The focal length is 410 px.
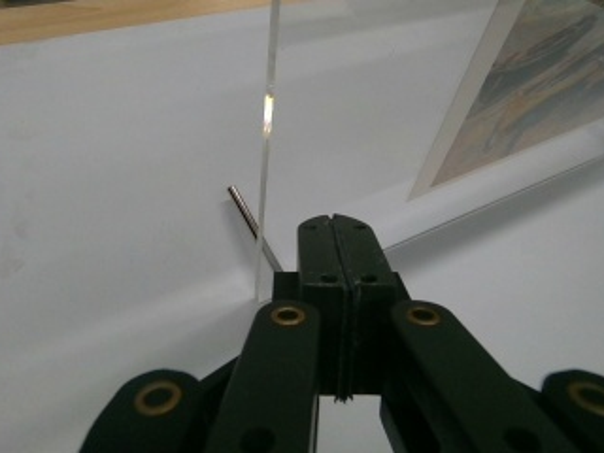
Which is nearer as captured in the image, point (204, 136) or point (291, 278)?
point (291, 278)

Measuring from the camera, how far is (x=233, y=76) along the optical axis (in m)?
0.305

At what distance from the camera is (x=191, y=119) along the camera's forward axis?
27.6 centimetres

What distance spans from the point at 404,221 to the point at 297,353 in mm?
207

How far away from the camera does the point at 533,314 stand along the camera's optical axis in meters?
0.239

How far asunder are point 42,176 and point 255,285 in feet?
0.465

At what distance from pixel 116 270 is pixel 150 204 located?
44 mm

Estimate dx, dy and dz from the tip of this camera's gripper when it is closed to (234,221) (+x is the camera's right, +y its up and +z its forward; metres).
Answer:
(-0.045, 0.010, 0.125)

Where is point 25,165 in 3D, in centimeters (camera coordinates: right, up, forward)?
(-16.4, 3.6, 23.6)

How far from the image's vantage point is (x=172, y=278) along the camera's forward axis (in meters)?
0.214

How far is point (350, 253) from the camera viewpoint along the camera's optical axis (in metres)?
0.094

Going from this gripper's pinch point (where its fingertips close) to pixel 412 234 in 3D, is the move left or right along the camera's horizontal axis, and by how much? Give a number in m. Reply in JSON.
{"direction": "right", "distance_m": 0.062}

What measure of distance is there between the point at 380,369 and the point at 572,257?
242mm

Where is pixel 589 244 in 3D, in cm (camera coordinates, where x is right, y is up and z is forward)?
(18.9, -1.2, 27.4)

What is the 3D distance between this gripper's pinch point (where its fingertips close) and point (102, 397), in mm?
134

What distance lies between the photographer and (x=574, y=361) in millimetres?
227

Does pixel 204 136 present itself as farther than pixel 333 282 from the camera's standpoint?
Yes

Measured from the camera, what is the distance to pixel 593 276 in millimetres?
261

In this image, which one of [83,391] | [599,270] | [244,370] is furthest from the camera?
[599,270]

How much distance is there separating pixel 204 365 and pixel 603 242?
0.872ft

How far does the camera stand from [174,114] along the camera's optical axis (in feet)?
0.905

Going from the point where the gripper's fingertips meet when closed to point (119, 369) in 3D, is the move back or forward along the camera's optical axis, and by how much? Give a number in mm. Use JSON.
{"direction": "forward", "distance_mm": 73}

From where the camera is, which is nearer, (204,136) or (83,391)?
(83,391)

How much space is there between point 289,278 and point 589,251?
10.25 inches

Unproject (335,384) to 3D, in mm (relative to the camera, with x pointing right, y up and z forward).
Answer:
(7, -33, 86)

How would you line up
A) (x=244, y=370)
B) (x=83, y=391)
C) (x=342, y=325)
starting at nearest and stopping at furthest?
(x=244, y=370) < (x=342, y=325) < (x=83, y=391)

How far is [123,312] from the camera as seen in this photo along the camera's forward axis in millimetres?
201
